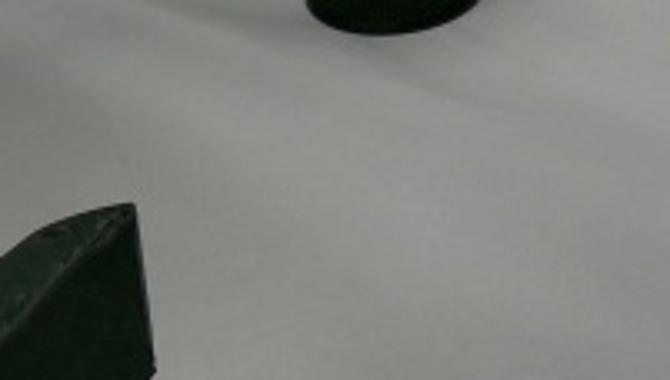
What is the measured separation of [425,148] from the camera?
0.249 m

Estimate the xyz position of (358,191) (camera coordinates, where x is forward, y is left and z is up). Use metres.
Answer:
(0.238, -0.008, -0.001)

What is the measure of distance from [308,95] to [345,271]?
3.65 inches

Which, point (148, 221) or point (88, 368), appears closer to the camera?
point (88, 368)

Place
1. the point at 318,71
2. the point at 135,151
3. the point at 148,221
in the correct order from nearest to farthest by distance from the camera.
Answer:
the point at 148,221
the point at 135,151
the point at 318,71

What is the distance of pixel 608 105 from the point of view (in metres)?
0.252

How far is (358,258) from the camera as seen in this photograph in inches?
8.53

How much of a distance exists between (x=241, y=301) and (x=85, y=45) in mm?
179

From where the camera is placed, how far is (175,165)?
10.36 inches

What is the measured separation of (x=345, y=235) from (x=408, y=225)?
0.065ft

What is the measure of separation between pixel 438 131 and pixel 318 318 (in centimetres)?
8.7

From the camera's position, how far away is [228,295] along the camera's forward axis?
0.702 ft

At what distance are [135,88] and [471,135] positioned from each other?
0.462 ft

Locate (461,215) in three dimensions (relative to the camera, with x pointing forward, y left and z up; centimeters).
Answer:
(22.3, -4.0, -0.8)

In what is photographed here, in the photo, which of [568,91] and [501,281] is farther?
[568,91]

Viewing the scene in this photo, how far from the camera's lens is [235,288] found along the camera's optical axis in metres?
0.216

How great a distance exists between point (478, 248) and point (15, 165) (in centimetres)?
17.3

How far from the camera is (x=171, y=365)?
0.652ft

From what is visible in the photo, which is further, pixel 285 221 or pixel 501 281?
pixel 285 221

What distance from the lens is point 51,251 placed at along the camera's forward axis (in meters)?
0.079

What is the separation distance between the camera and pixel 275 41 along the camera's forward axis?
12.43 inches

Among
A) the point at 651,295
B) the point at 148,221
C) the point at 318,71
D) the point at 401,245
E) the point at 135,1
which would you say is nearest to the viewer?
the point at 651,295

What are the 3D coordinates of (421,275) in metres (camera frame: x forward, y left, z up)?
(0.208, -0.025, -0.024)
